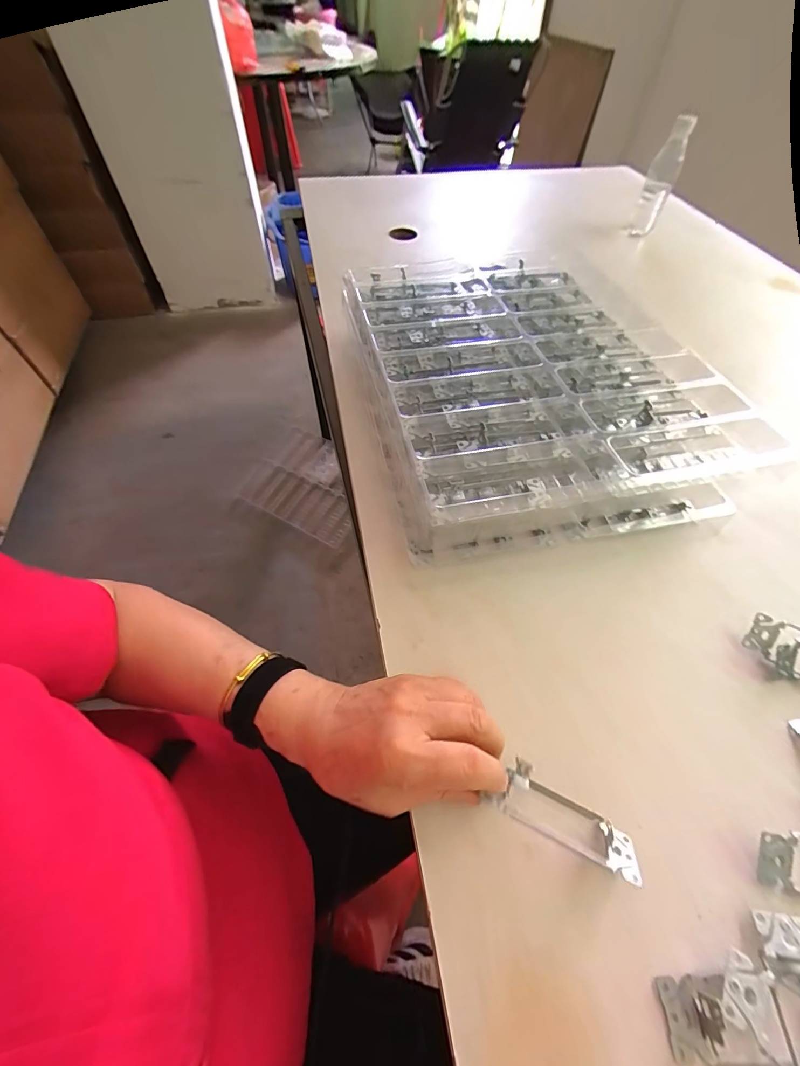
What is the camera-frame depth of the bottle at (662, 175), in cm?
78.2
